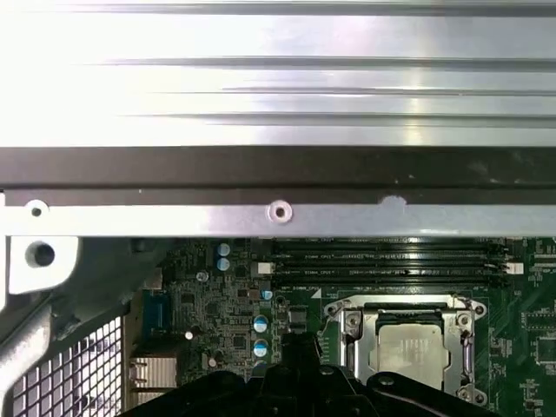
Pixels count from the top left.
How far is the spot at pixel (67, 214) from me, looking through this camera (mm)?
70 millimeters.

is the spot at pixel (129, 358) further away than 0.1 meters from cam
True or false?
True.

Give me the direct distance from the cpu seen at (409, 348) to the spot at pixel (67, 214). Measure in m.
0.204 meters.

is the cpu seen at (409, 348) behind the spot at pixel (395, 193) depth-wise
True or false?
True.

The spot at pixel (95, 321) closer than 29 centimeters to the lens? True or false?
True.

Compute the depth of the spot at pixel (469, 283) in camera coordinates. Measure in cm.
21.5 centimeters.

